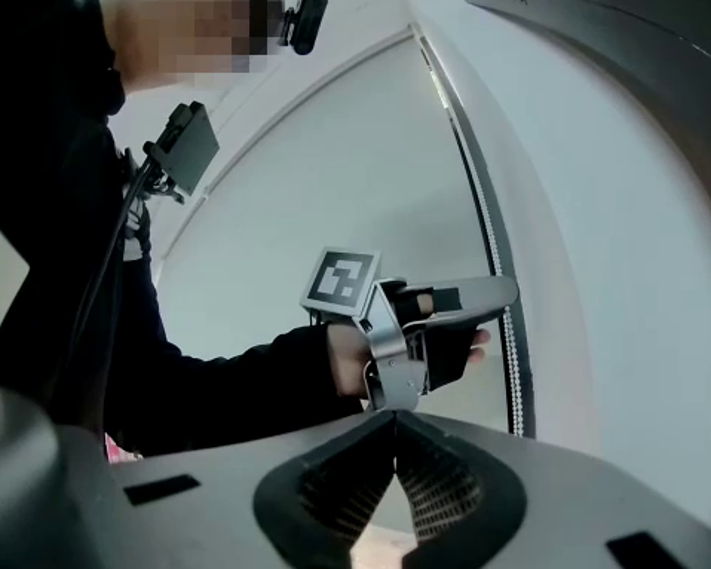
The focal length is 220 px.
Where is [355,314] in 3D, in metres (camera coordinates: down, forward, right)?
(0.023, 0.176, 0.000)

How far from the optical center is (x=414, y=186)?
0.461 m

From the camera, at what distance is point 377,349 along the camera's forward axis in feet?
0.543

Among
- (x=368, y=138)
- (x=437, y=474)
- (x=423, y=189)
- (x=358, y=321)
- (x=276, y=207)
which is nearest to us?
(x=437, y=474)

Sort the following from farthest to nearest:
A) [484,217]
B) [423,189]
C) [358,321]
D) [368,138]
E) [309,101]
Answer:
[309,101]
[368,138]
[423,189]
[484,217]
[358,321]

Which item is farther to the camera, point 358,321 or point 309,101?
point 309,101

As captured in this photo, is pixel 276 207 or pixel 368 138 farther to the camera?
pixel 276 207

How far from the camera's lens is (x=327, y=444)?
0.069 meters

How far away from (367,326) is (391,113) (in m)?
0.694

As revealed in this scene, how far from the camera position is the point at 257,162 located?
1.117 m

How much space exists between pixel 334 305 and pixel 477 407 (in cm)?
27.6

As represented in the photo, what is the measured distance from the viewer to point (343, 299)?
187mm

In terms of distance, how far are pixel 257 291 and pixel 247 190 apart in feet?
2.069

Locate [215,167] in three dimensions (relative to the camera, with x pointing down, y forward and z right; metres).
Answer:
(-0.841, 1.456, -1.019)

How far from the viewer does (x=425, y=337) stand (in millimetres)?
189

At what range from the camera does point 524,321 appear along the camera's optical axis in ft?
0.821

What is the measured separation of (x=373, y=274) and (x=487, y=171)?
1.117 ft

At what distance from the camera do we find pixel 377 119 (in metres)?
0.617

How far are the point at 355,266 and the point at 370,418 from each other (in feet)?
0.427

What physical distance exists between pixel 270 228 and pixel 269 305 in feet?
0.947

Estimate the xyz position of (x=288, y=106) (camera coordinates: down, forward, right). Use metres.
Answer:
(-0.944, 1.046, -0.384)

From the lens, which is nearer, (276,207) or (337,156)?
(337,156)

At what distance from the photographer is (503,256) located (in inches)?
11.60
